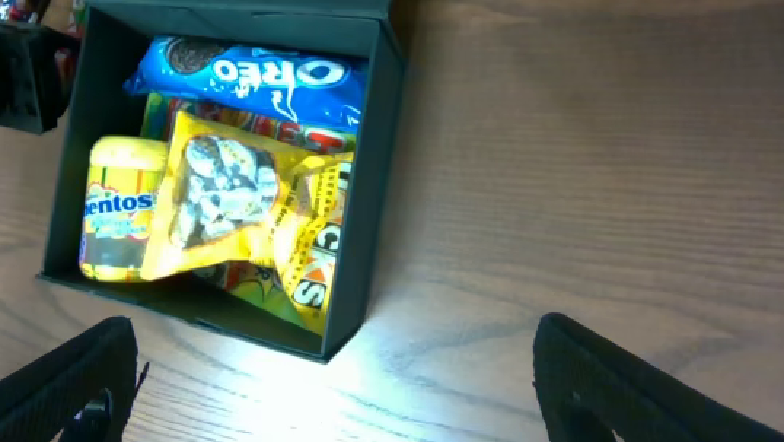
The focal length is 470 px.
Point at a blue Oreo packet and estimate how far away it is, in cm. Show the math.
Position in the image: (298, 86)
Edge pixels: (242, 109), (251, 47)
Size in pixels = √((251 − 242)² + (109 − 47)²) = 63 px
True size ≈ 4.0 cm
Distance from the camera = focal length × true size / size in pixels = 470 × 4.0 / 63 = 29.8 cm
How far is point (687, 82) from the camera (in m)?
0.269
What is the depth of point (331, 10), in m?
0.248
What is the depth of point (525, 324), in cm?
28.6
